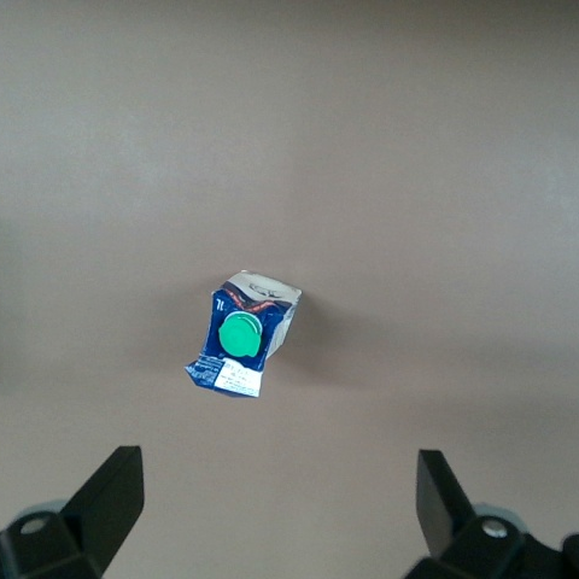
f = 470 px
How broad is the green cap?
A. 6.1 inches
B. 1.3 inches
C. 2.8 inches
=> B.
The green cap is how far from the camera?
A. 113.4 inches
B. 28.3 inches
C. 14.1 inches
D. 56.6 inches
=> C.
